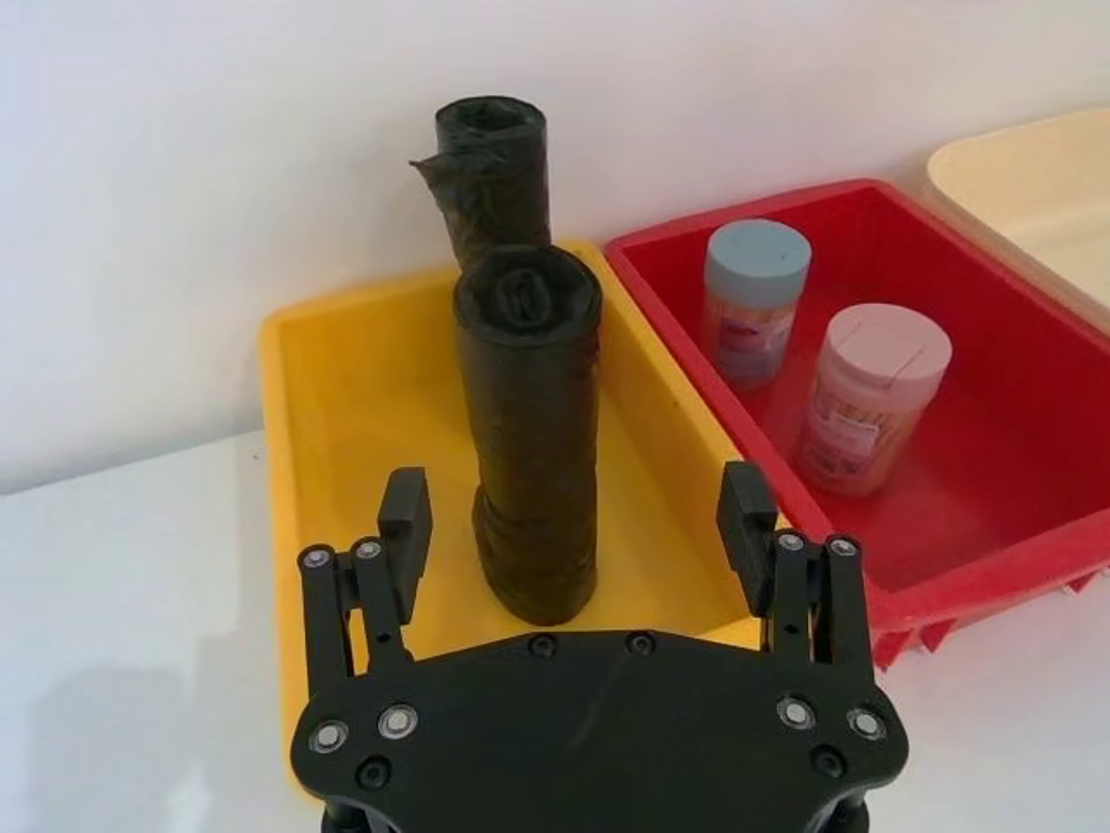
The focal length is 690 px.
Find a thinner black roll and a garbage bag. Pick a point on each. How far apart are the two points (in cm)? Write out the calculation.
Thinner black roll: pixel (491, 165), depth ≈ 26.3 cm
Garbage bag: pixel (529, 434), depth ≈ 20.3 cm
Gap in the image plane ≈ 10.4 cm
Depth gap = 26.3 - 20.3 = 6.0 cm
Straight-line distance = √(gap in the image plane² + depth gap²) = √(10.4² + 6.0²) = 12.0 cm
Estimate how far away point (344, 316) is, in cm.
35.7
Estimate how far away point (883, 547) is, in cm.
31.4
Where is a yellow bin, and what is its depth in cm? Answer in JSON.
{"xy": [330, 417], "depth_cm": 38.6}
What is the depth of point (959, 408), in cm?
36.7
